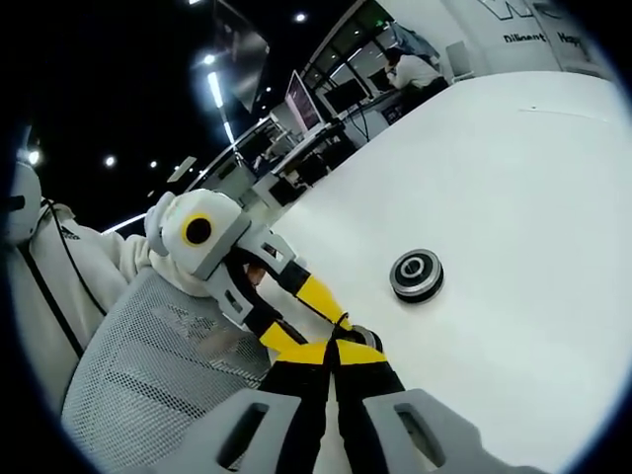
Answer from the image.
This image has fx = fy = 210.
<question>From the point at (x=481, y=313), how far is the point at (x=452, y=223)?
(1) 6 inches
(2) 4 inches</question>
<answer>2</answer>
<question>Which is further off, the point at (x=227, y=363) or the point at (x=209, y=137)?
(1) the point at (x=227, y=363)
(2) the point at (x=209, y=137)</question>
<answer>2</answer>
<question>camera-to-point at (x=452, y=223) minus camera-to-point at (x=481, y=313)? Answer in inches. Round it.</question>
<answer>3 inches</answer>
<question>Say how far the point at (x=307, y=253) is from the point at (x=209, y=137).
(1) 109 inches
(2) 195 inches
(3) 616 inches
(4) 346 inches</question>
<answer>2</answer>
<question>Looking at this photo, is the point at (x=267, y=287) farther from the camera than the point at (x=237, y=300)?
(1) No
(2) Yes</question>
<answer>2</answer>
